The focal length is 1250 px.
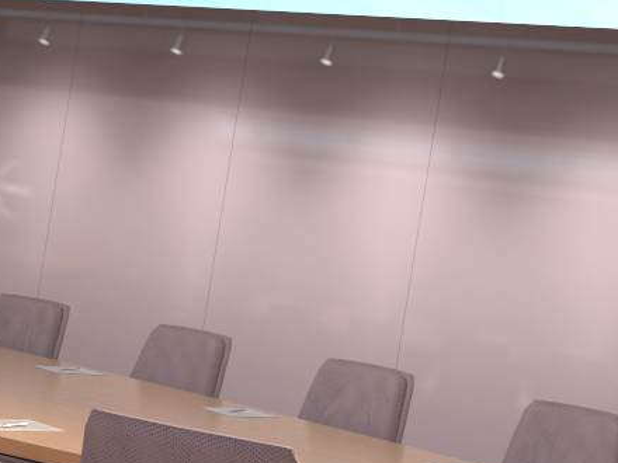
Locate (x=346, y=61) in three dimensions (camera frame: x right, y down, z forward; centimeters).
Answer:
(26, -114, 847)

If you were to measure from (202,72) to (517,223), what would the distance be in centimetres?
271

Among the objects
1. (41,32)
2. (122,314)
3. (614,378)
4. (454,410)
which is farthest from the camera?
(41,32)

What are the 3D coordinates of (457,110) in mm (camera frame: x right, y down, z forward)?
(951, -779, 7984)

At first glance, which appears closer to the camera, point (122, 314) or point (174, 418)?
point (174, 418)

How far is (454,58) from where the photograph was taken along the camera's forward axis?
8033mm

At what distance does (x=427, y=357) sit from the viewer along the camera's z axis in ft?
25.9

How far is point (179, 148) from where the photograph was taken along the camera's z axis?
912cm

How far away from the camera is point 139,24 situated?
371 inches

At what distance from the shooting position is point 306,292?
8428 mm

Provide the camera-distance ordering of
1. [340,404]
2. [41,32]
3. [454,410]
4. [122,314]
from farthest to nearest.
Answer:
[41,32], [122,314], [454,410], [340,404]

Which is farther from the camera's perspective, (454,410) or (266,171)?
(266,171)

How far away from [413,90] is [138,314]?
8.64 ft

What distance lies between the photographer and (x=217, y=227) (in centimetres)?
887

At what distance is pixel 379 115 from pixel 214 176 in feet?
4.47

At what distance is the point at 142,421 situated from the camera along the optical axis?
2.49 metres

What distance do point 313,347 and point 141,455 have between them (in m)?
5.88

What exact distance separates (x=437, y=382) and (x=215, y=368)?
2698 mm

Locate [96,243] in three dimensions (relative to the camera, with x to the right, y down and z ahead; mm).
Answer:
(-1559, 95, 9426)

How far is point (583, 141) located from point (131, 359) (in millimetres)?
3680

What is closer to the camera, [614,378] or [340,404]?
[340,404]

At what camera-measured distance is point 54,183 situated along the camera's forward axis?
31.8 ft

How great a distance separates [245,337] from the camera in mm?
8646
